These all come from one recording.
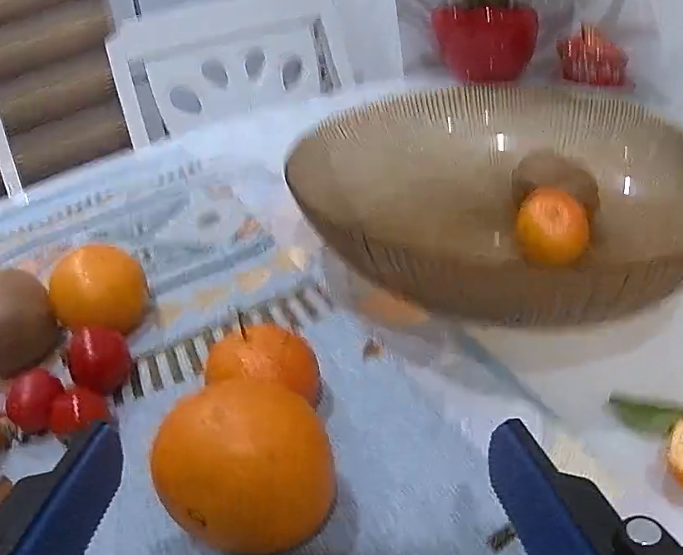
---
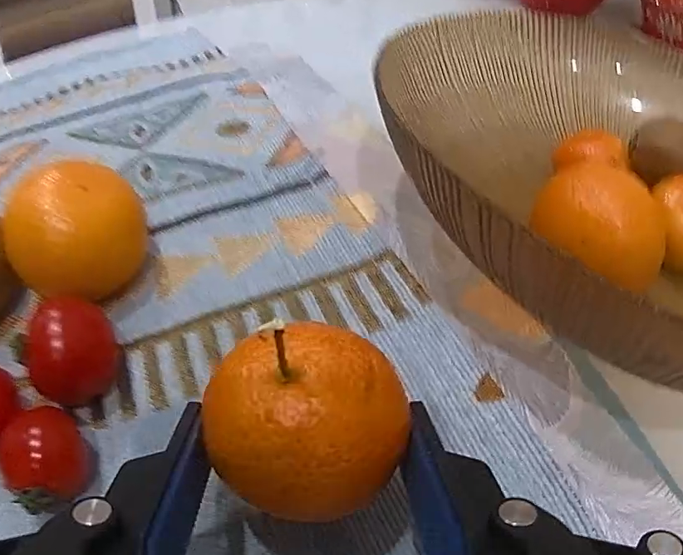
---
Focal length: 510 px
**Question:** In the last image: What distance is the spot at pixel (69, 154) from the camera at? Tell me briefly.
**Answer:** It's about 9.8 in away.

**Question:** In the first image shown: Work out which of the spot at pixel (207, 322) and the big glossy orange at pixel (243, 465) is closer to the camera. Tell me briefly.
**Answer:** The big glossy orange at pixel (243, 465) is the nearer one.

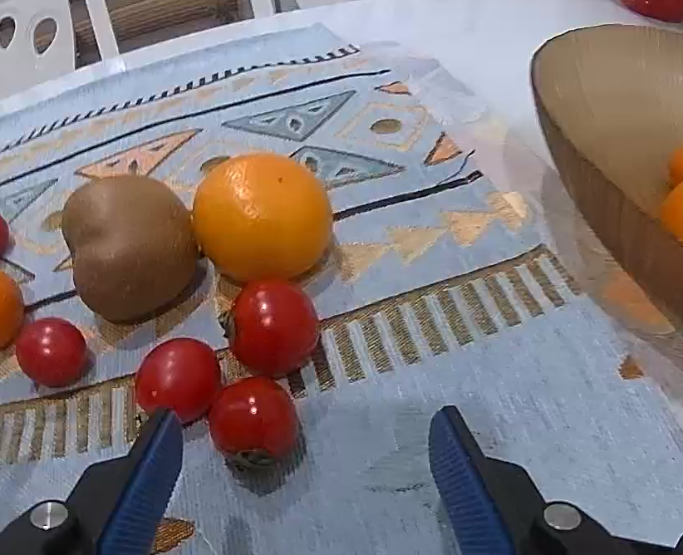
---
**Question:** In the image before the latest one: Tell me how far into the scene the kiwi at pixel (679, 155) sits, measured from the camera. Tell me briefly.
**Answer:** 8.6 in.

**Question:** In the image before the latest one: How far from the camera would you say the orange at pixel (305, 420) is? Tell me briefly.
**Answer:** Depth: 3.8 in.

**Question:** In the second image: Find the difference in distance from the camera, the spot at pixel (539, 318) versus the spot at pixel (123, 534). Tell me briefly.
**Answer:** Around 3.1 in deeper.

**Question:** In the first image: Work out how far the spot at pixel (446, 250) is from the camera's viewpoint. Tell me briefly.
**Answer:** Roughly 12.3 in from the viewpoint.

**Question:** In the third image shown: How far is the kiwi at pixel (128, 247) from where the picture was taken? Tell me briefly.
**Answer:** 7.2 in.

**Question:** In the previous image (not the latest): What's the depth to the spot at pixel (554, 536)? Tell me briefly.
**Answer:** I'd say 2.8 in.

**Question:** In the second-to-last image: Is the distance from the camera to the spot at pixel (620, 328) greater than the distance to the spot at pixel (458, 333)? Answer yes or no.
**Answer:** No

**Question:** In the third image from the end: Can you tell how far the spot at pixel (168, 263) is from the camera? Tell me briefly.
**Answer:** 12.6 in.

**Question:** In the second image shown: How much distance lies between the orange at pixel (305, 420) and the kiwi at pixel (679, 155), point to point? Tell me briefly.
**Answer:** I'd say 9.3 in.

